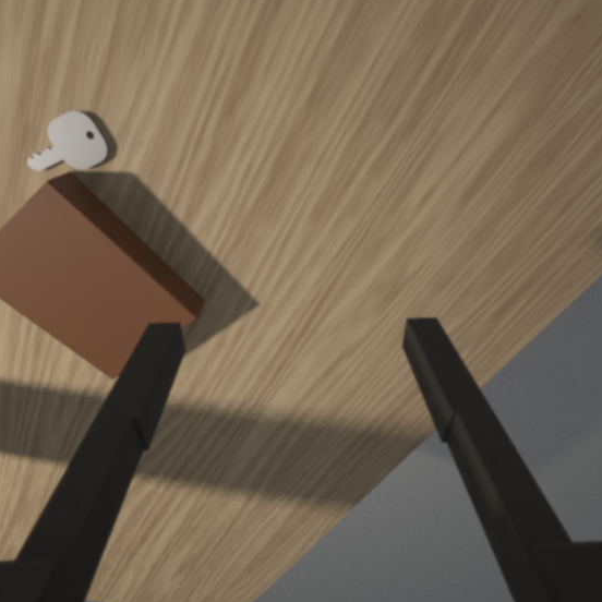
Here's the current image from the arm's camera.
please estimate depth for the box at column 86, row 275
20.4 centimeters.
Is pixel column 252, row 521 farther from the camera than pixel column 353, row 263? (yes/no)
Yes.
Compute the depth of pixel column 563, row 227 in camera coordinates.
22.4 centimeters.
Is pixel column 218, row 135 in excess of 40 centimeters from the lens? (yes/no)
No.
